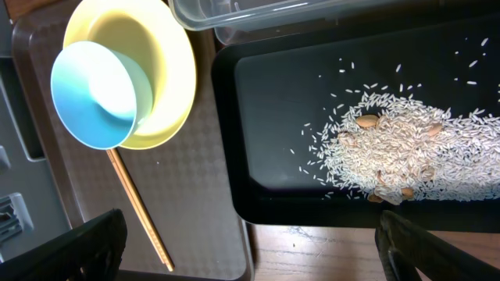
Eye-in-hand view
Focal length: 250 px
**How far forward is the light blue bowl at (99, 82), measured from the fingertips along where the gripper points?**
25.6 cm

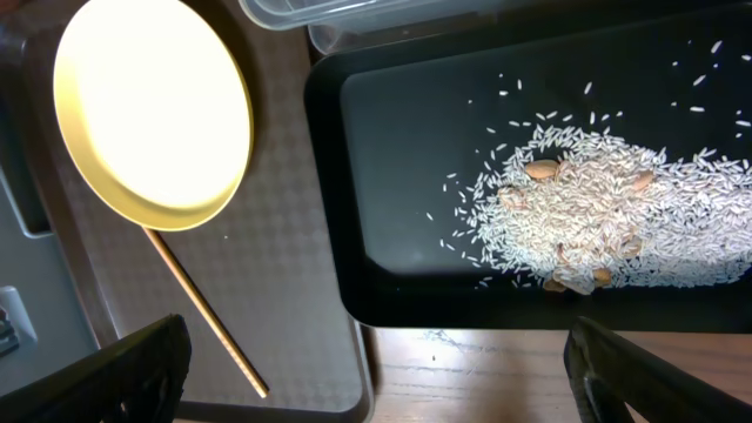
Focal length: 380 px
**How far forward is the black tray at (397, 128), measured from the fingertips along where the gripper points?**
19.7 cm

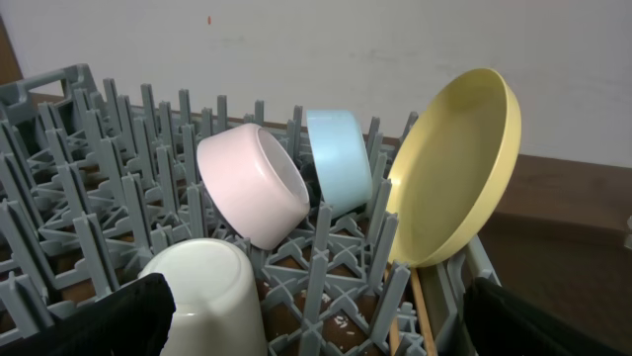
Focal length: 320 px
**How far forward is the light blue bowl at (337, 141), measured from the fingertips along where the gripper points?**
20.4 cm

